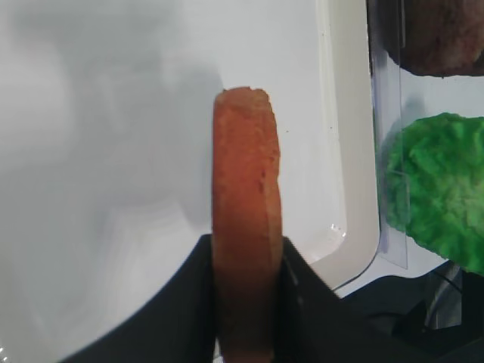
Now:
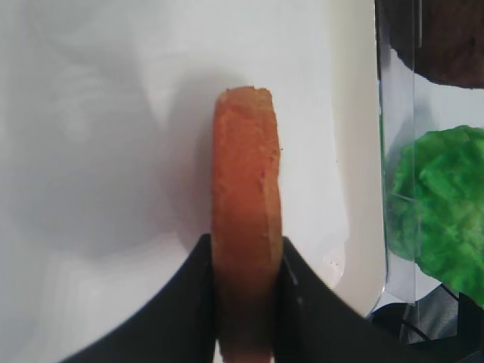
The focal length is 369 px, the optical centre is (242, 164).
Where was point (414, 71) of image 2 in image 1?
[400, 66]
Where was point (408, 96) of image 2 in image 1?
[400, 89]
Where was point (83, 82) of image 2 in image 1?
[157, 62]
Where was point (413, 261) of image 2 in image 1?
[404, 231]
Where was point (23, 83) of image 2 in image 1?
[119, 60]
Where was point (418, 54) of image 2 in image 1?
[402, 52]
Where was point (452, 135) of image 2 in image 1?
[435, 120]
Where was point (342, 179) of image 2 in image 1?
[344, 154]
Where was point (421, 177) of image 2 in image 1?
[411, 155]
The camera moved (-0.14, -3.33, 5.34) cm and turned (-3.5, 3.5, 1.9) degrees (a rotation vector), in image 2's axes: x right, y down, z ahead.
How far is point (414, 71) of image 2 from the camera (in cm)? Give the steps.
In image 1: (400, 66)
Lens distortion: small
Without the rotation = (400, 66) rotated by (3.5, -3.5, -1.9) degrees = (373, 39)
Shift in x = 373 - 414 = -41 px
Pixels from centre = 373 - 242 = 131 px
Depth = (focal length * move right - pixels from centre * move ahead) / shift = (369 * (-0.14) - 131 * 5.34) / (-41) = (-51.66 - 699.54) / (-41) = -751.2 / (-41) = 18.3 cm
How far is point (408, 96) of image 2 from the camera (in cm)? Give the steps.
In image 1: (400, 89)
Lens distortion: small
Without the rotation = (400, 89) rotated by (3.5, -3.5, -1.9) degrees = (373, 62)
Shift in x = 373 - 408 = -35 px
Pixels from centre = 373 - 242 = 131 px
Depth = (focal length * move right - pixels from centre * move ahead) / shift = (369 * (-0.14) - 131 * 5.34) / (-35) = (-51.66 - 699.54) / (-35) = -751.2 / (-35) = 21.5 cm
